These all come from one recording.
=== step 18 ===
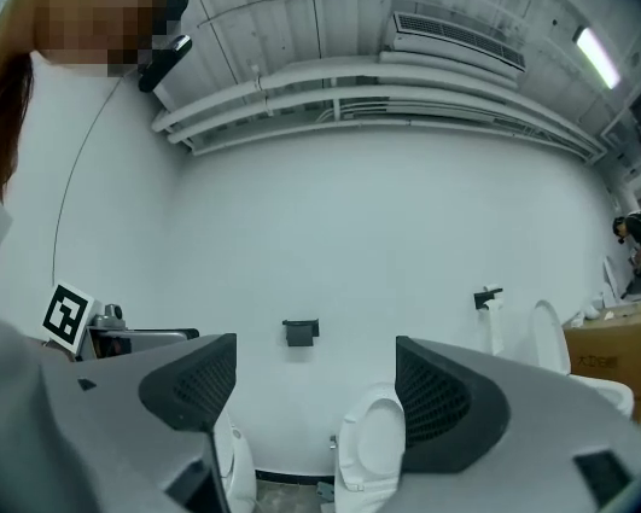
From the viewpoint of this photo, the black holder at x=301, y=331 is 85.6 cm away.
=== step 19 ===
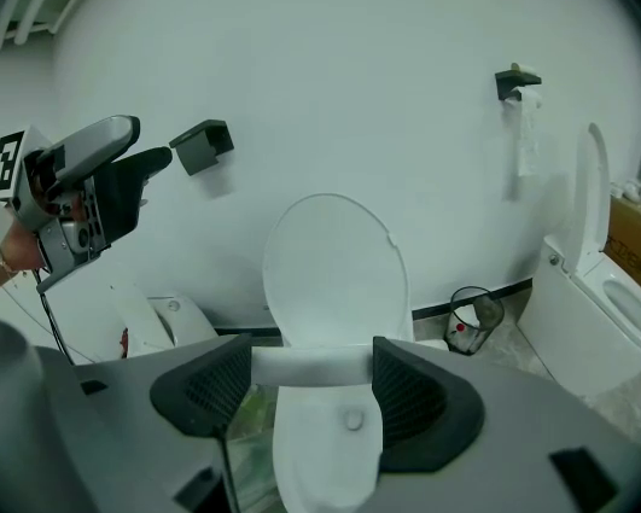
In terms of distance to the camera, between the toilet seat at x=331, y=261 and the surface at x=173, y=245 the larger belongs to the surface at x=173, y=245.
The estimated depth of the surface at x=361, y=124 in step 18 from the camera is 123.6 cm.
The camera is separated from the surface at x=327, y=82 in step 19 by 41.4 cm.
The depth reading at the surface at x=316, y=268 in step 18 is 104.3 cm.
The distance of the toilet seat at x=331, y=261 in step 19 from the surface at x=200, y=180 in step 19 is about 59.5 cm.
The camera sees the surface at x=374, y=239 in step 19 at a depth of 38.1 cm.
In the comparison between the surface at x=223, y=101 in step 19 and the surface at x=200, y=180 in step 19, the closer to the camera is the surface at x=223, y=101 in step 19.
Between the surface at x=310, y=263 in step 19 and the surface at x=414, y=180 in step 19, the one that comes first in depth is the surface at x=310, y=263 in step 19.
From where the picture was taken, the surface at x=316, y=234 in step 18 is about 109.8 cm away.
